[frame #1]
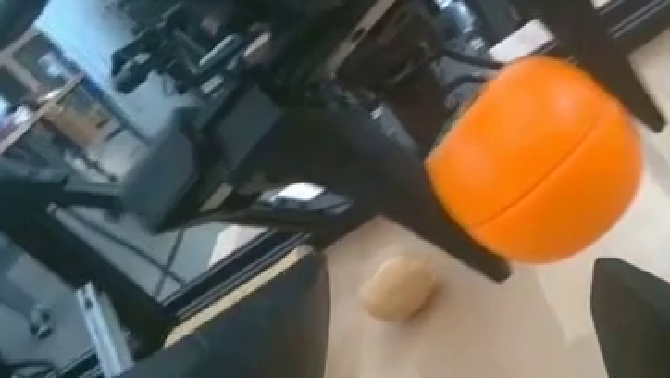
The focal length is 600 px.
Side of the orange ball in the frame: right.
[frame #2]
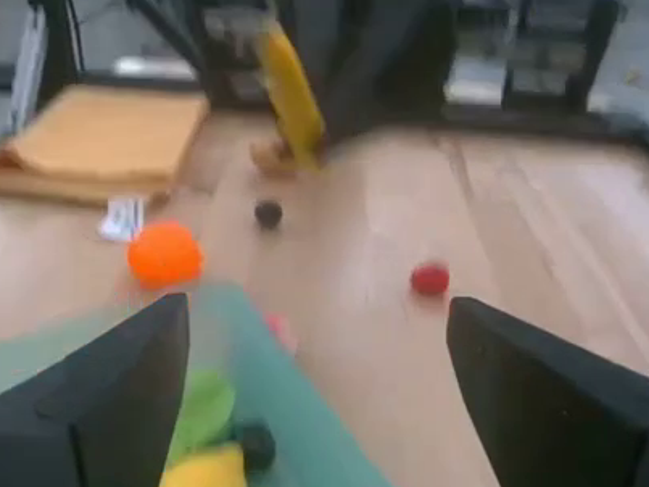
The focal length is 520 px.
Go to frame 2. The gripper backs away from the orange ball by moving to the right.
